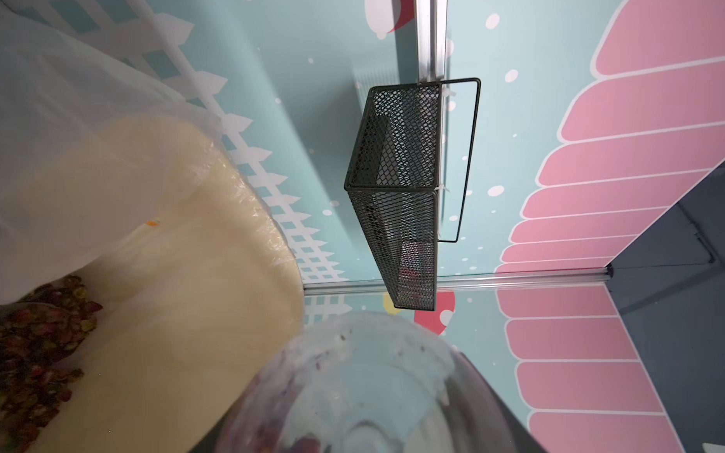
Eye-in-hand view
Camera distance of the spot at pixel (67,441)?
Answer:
8.9 in.
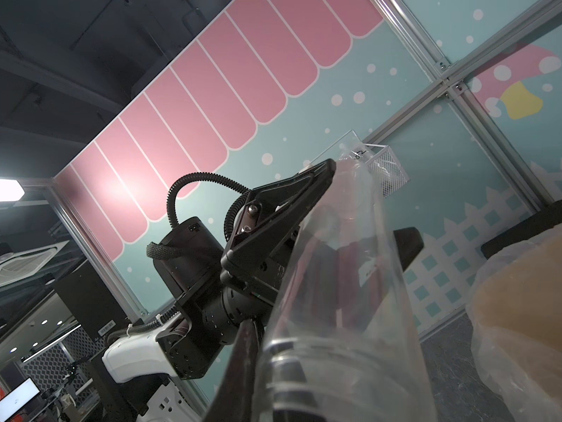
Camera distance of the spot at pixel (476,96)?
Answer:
22.5 in.
